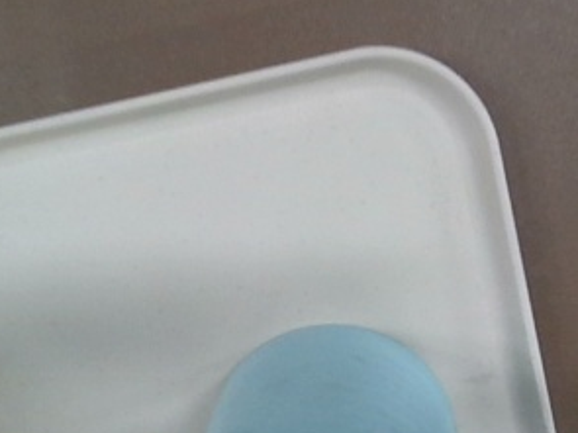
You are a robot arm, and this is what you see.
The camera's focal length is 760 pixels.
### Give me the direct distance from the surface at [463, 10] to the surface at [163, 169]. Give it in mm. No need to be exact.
99 mm

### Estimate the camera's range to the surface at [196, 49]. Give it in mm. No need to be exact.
224 mm

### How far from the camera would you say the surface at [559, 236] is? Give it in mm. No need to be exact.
221 mm

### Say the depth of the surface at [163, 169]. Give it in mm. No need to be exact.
227 mm

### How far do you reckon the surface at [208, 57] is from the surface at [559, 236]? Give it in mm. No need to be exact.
116 mm

